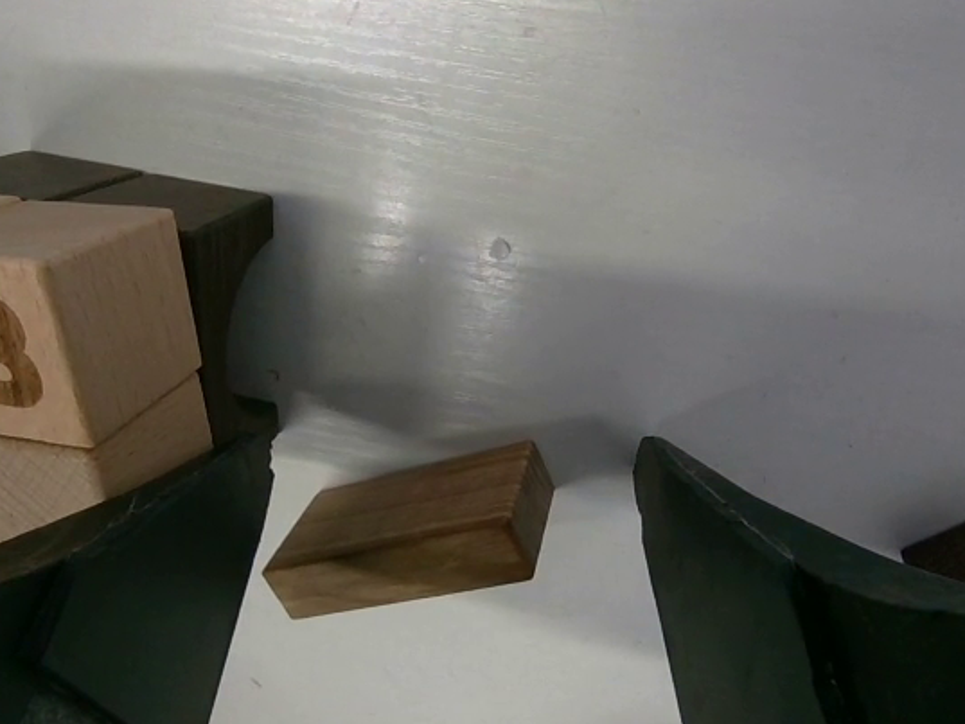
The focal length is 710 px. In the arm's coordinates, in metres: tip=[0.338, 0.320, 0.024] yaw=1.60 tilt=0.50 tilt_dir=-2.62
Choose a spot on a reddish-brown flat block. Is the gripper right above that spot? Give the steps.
Reddish-brown flat block: at (408, 527)
Spot straight below the gripper: (464, 428)
Gap right in the image: about -0.005 m
Gap up in the image: about -0.009 m
Image right, in the arm's axes = (cos(yaw), sin(yaw)) = (cos(1.60), sin(1.60)) = (-0.029, 1.000)
Image up, in the arm's axes = (-sin(yaw), cos(yaw)) = (-1.000, -0.029)
Move = gap right * image right + gap up * image up = -0.005 * (-0.029, 1.000) + (-0.009) * (-1.000, -0.029) = (0.009, -0.005) m
Goal = tip + move = (0.338, 0.320) + (0.009, -0.005) = (0.347, 0.315) m
Distance to move = sqrt(0.009^2 + (-0.005)^2) = 0.010 m
Lined up (within 0.02 m)? 0.010 < 0.02, so yes
